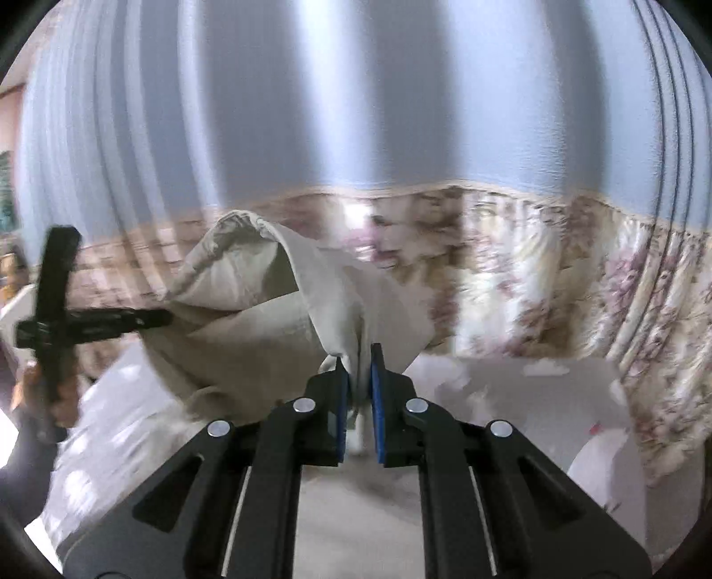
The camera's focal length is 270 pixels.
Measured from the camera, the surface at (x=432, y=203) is 41.2 cm away.
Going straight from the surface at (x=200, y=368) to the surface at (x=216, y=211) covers 32.7 cm.
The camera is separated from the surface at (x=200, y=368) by 19.6 cm.
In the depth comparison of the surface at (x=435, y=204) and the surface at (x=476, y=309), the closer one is the surface at (x=435, y=204).
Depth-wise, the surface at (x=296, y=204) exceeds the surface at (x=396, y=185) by 9.6 cm.
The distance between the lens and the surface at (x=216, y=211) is 42.9 cm.
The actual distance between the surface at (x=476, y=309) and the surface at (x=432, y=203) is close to 21.6 cm.
